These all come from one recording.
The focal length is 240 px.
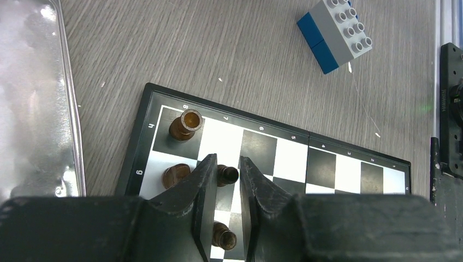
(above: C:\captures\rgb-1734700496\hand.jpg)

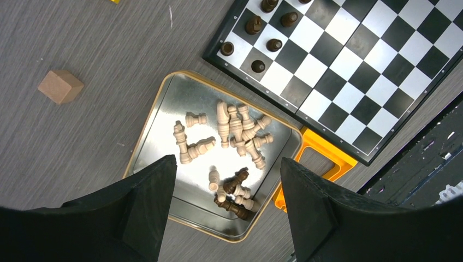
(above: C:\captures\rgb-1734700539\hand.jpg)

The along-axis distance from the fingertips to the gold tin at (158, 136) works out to 12.7 centimetres.
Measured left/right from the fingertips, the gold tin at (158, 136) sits 9.9 centimetres left.
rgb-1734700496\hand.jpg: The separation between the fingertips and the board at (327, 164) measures 11.1 centimetres.
